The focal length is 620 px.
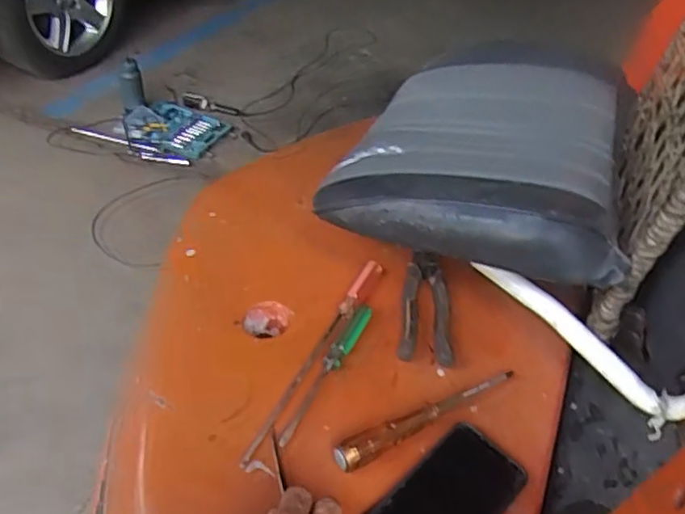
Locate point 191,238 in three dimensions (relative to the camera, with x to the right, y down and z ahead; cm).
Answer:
(-19.7, -2.4, 80.7)

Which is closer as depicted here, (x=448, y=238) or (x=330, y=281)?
(x=448, y=238)

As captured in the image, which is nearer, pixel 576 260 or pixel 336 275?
pixel 576 260

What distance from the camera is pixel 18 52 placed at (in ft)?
7.796

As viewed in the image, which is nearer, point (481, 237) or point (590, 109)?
point (481, 237)

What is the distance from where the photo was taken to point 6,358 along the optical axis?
64.94 inches

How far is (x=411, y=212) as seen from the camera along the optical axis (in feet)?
1.846

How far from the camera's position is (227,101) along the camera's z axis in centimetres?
257.5

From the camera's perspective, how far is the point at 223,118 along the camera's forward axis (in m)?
2.410

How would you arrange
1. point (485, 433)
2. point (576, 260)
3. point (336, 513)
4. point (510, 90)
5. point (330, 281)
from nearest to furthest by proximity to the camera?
point (336, 513) → point (576, 260) → point (485, 433) → point (330, 281) → point (510, 90)

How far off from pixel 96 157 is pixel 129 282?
66.7cm

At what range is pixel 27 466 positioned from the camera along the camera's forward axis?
1447mm

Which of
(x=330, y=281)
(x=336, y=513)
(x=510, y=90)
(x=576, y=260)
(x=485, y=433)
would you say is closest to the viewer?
(x=336, y=513)

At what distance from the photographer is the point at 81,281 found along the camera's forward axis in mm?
1816

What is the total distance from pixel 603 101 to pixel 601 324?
12.11 inches

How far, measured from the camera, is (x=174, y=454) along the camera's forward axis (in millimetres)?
575

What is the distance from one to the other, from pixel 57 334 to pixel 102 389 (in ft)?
0.770

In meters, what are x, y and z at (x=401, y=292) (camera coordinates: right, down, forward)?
(0.068, 0.040, 0.709)

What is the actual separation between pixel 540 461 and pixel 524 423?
38 millimetres

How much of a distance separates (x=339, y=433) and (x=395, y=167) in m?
0.273

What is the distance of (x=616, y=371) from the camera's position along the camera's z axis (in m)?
0.591

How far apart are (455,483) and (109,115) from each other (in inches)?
87.09

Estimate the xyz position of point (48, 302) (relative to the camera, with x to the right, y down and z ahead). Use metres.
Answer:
(-0.829, 0.129, 1.755)
